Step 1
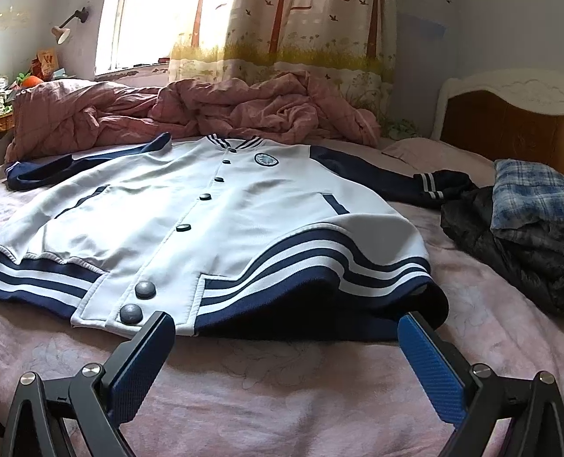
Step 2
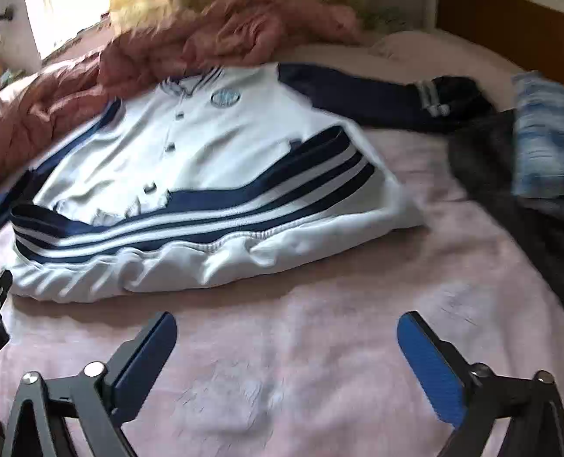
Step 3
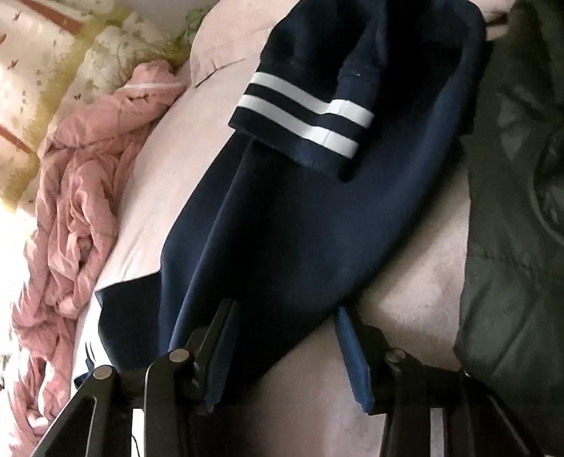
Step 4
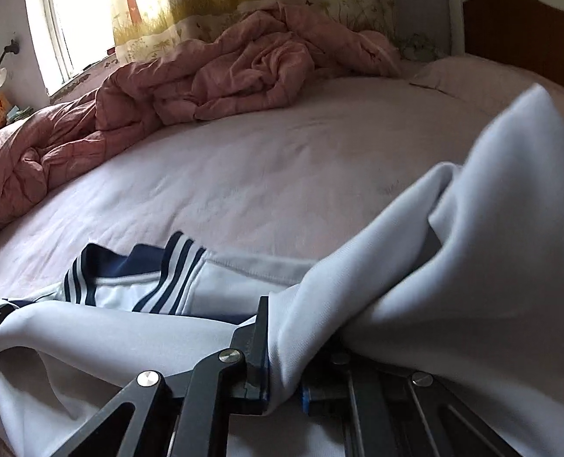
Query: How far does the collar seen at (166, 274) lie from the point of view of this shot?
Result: 21.6 cm
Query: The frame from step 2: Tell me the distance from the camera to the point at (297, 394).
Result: 14.8 cm
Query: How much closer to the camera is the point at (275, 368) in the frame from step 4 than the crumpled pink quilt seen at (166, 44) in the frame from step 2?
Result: 54.7 cm
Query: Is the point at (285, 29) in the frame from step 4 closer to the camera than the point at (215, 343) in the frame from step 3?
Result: no
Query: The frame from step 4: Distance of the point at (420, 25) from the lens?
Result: 83.5 cm
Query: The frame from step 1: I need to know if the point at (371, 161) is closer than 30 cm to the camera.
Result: no
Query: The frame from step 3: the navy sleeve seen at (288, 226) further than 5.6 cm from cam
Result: yes
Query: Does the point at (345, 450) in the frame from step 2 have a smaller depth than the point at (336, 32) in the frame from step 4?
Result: yes
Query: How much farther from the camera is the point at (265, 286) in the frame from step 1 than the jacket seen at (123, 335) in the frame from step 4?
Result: 7.3 cm
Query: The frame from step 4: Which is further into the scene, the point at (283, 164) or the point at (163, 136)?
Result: the point at (163, 136)
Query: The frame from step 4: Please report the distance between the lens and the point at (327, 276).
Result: 8.4 cm
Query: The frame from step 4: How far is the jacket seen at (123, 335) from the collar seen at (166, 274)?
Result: 10.4 cm
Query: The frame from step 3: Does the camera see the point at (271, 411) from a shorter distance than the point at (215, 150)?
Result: yes
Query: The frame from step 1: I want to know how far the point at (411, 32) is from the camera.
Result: 109.6 cm
